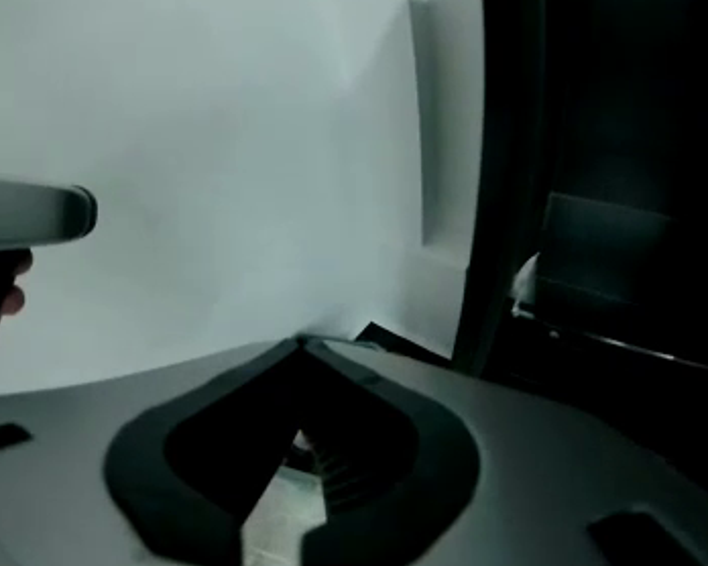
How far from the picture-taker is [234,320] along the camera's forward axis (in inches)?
20.51

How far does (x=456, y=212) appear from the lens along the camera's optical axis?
25.18 inches

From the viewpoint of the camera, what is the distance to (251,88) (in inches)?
14.26

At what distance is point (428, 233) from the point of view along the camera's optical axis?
0.666 metres

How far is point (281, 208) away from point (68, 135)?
13.44 inches

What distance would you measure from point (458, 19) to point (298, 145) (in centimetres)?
34.9

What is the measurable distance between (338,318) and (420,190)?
0.379 m

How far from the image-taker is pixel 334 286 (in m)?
0.720

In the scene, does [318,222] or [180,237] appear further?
[318,222]

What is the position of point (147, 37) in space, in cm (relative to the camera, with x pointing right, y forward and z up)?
(-23.2, 22.4, 26.7)

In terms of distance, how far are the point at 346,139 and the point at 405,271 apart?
32.9 cm

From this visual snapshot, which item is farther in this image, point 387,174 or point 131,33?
point 387,174

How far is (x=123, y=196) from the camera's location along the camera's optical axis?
0.292 meters

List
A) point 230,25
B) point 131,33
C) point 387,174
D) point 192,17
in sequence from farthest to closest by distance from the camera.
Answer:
point 387,174 → point 230,25 → point 192,17 → point 131,33

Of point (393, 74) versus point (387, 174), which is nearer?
point (393, 74)

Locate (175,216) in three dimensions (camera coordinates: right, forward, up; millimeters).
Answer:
(-235, 359, 79)

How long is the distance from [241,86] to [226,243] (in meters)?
0.238

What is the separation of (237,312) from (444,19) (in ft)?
2.023

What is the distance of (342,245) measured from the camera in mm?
686

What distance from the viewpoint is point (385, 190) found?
0.614m

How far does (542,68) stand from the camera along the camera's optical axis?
13.3cm

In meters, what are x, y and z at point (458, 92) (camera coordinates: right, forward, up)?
(0.197, 0.467, 0.321)

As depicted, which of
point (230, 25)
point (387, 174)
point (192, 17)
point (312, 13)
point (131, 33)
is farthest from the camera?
point (387, 174)
